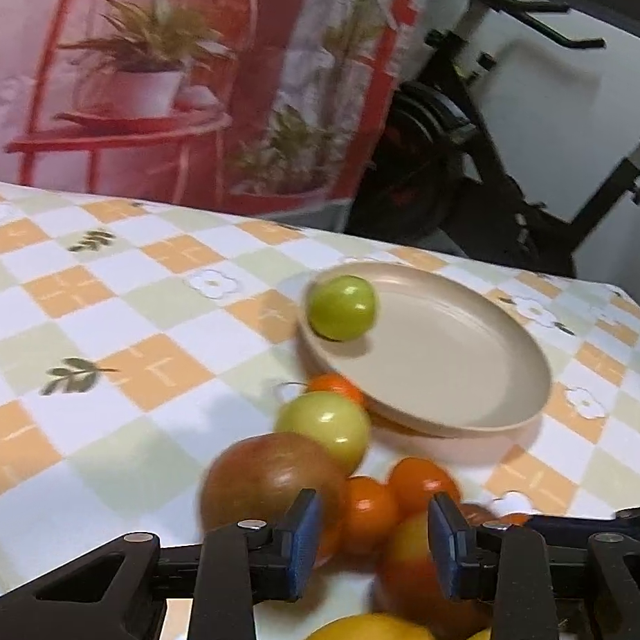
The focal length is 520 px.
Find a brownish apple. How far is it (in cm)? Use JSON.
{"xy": [272, 481], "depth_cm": 19.0}
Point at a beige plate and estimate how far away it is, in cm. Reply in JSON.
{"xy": [452, 369], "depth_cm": 38.6}
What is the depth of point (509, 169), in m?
1.472
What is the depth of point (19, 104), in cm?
54.4
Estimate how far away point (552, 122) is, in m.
1.340
